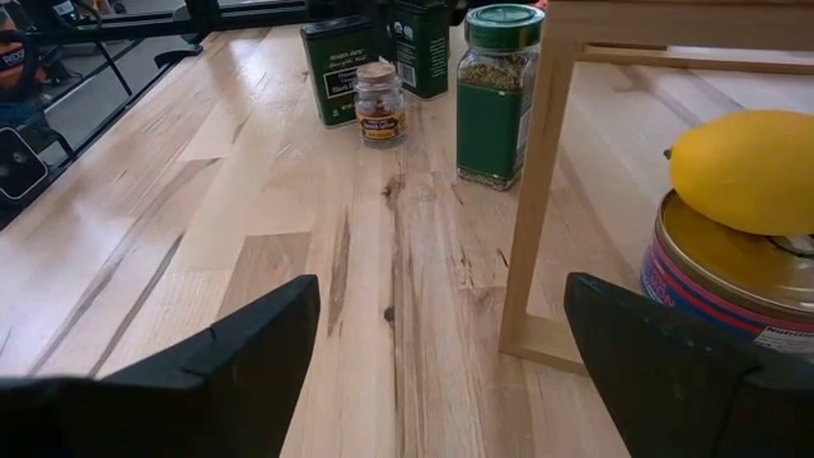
What translation, sideways and vertical only, points the jaws at the jar at x=379, y=97 in centimetres? Roughly is fine. Tell me briefly.
3 centimeters left and 4 centimeters up should do it.
How big is the sideways gap from the hand to the can at x=728, y=274, and which way in centimetres? Roughly is fine. Tell me briefly.
12 centimeters right or so.
Looking at this frame, should the TCP go left to align with the lemon at x=742, y=159? (Y/N)
N.
Depth of the lemon at x=742, y=159 from the viewer in centimetres? Roughly is fine. Tell me briefly.
About 16 centimeters.
